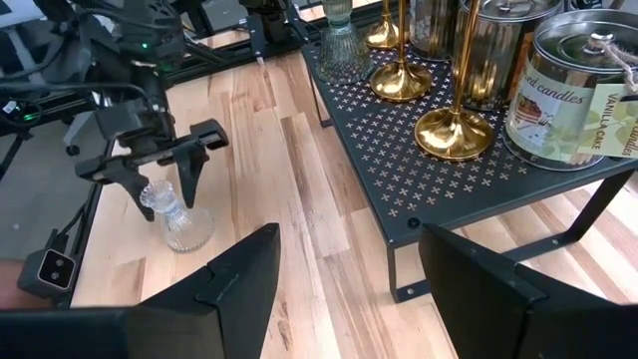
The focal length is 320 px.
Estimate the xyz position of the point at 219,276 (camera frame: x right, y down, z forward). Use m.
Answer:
(-0.022, 0.020, 0.067)

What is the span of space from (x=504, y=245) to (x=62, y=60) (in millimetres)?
512

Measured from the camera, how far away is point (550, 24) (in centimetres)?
23.0

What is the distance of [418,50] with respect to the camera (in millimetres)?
383

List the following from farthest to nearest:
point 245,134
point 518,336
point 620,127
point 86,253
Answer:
point 245,134, point 86,253, point 620,127, point 518,336

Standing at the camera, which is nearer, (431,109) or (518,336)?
(518,336)

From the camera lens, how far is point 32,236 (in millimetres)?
505

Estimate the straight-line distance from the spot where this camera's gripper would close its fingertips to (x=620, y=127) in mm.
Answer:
201

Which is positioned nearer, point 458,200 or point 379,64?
point 458,200

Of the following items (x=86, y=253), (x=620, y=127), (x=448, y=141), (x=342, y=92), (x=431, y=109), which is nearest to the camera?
(x=620, y=127)

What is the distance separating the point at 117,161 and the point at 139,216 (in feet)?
0.410

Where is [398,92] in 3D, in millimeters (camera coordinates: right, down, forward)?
(76, -93, 337)

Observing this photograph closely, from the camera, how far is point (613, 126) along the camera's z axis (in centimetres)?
20.0

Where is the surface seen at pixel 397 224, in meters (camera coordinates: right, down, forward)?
(0.055, 0.034, 0.248)

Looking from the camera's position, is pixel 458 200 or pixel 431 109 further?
pixel 431 109

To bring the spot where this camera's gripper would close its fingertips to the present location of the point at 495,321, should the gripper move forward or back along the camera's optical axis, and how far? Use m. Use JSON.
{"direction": "back", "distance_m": 0.042}

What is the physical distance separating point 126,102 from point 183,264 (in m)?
0.209

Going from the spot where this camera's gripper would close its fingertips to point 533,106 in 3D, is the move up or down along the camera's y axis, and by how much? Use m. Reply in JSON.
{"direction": "up", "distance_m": 0.073}

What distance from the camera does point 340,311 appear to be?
0.348 metres

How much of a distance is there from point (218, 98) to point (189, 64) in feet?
0.503

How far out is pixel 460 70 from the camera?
0.254m

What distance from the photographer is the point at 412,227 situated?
244mm

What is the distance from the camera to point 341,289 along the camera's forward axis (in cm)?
36.3

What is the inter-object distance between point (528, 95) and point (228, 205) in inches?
15.10

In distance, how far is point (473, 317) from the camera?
7.6 cm

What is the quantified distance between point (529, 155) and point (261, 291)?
259mm

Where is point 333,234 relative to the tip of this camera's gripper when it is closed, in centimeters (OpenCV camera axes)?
(0.0, 4.9, 29.9)
